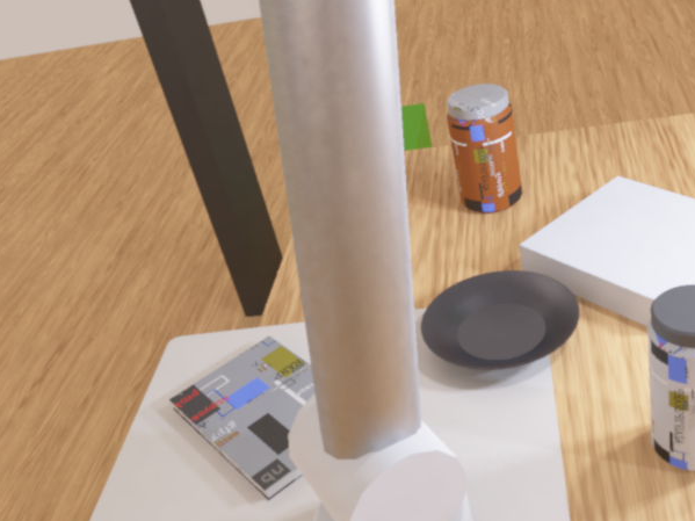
Input: From the book at (252, 412), how far is pixel (188, 86)?
Output: 1.546 metres
Input: Now find how far the plate at (500, 319) is from pixel (383, 270).
Output: 0.393 metres
Input: Hey, which is nearer the camera, pixel (188, 86) or the plate at (500, 319)?
Output: the plate at (500, 319)
Input: How far is the jar at (694, 376) from me, looking through this camera?
Output: 0.615 metres
Input: What distance is there between the jar at (694, 376) and pixel (462, 353)?
Output: 0.275 metres
Input: Estimate depth: the book at (252, 412).
Output: 0.840 metres
Input: Of pixel (383, 270) and pixel (462, 353), which sits deeper in the scene?
Output: pixel (462, 353)
Input: Tell me how far into the scene pixel (347, 448) sits, measured from the camera.
Output: 0.590 metres
